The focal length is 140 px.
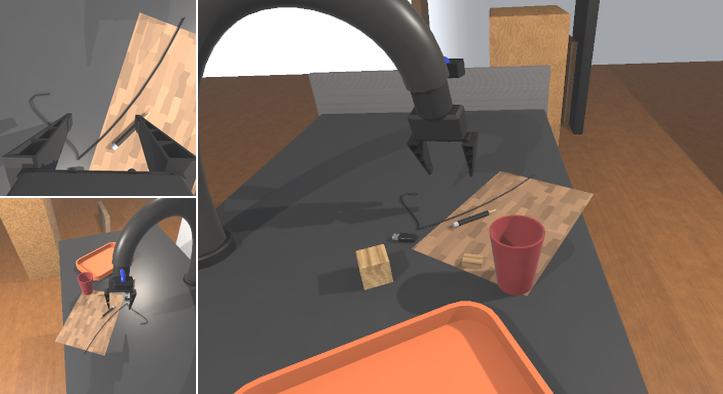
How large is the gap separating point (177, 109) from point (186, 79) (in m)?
0.055

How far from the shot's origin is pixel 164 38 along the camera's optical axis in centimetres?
22.8

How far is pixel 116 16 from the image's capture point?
8.84 inches

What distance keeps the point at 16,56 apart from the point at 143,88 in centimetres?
21.5

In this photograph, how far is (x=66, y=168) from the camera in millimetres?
247

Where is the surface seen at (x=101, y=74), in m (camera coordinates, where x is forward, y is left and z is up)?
(0.233, -0.007, 0.040)

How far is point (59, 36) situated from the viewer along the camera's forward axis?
22.7 centimetres

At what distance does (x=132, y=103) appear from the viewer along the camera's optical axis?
0.235 meters

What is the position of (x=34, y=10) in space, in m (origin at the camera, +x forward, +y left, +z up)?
(0.223, 0.100, 0.137)

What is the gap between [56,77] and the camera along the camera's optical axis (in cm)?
23.3

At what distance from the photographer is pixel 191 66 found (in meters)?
0.233

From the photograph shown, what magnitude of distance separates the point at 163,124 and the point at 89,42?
19.3cm

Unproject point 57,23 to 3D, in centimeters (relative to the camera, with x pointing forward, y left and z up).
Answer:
(22.5, 6.5, 11.8)

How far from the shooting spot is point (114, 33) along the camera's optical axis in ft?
0.745

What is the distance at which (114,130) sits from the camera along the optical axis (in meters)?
0.242
